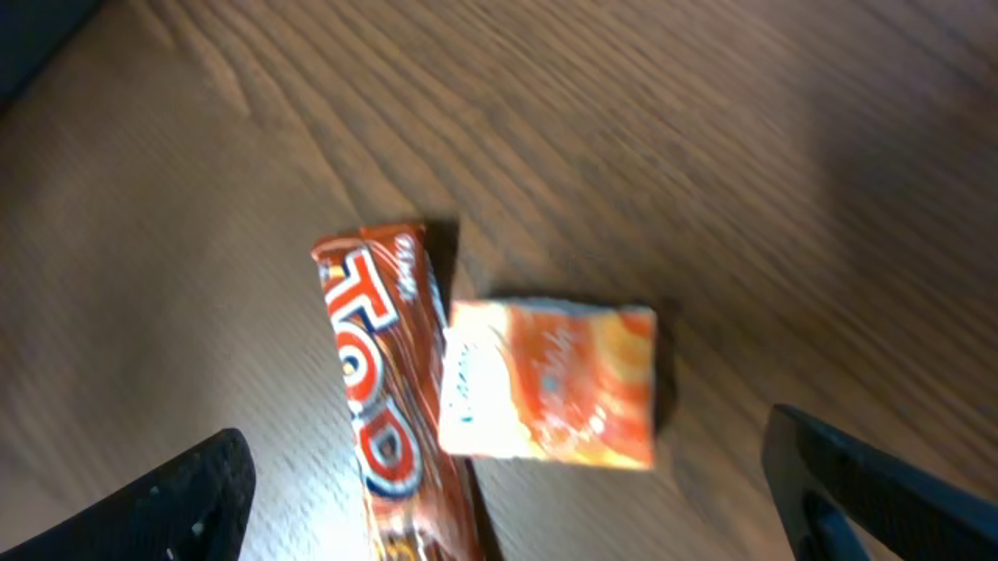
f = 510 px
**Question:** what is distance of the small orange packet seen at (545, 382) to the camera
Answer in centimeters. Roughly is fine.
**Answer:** 16 centimeters.

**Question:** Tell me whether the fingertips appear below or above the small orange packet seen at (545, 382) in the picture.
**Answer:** Below.

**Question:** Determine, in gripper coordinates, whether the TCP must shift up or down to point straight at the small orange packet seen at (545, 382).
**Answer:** Down.

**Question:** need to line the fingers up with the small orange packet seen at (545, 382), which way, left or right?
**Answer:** Right.

